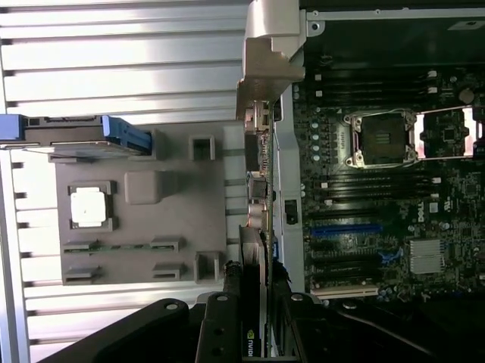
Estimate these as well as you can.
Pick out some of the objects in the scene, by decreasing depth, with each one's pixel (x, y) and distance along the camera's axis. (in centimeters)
- silver heatsink: [426, 255]; 39.2 cm
- green computer motherboard: [392, 163]; 38.9 cm

